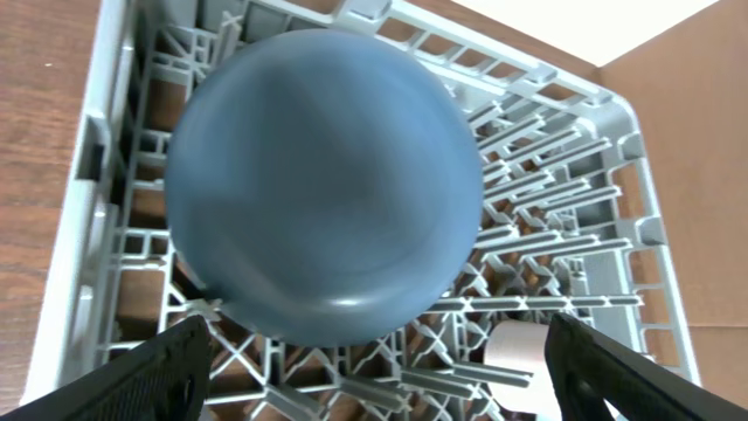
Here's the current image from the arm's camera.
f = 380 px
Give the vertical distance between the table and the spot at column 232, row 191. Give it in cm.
around 8.9 centimetres
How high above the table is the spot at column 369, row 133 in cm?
around 10.2 centimetres
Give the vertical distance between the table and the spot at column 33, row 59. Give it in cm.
around 0.0 centimetres
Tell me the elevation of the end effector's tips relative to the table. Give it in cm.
around 18.7 centimetres
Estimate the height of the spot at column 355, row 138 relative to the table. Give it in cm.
around 10.1 centimetres
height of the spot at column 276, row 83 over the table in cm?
around 9.5 centimetres
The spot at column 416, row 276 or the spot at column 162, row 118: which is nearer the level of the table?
the spot at column 162, row 118
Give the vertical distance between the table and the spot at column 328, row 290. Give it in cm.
around 9.3 centimetres
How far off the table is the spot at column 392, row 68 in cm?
around 10.3 centimetres
